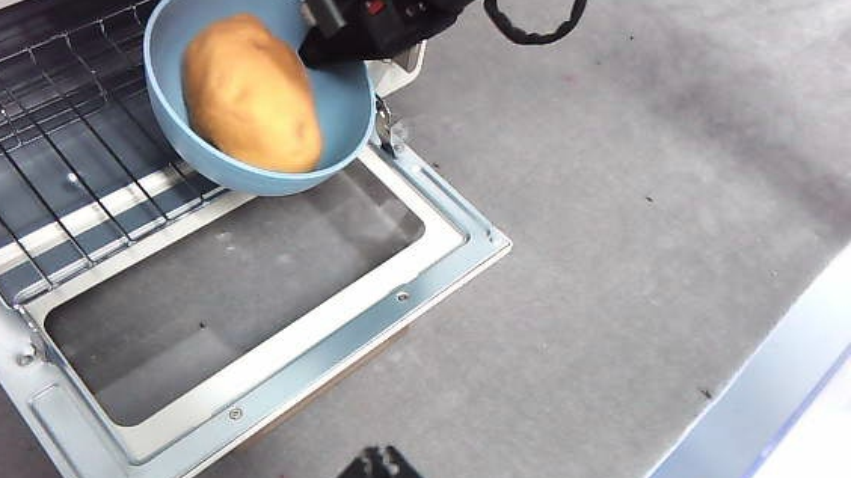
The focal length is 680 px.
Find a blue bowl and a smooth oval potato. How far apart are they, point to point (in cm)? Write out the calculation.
Blue bowl: at (195, 5), depth ≈ 36.9 cm
Smooth oval potato: at (249, 97), depth ≈ 37.1 cm
Difference in the image plane ≈ 5.6 cm
Depth difference = 37.1 - 36.9 = 0.2 cm
Straight-line distance = √(difference in the image plane² + depth difference²) = √(5.6² + 0.2²) = 5.6 cm
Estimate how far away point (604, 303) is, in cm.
48.1
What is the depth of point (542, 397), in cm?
44.0
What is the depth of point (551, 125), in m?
0.559
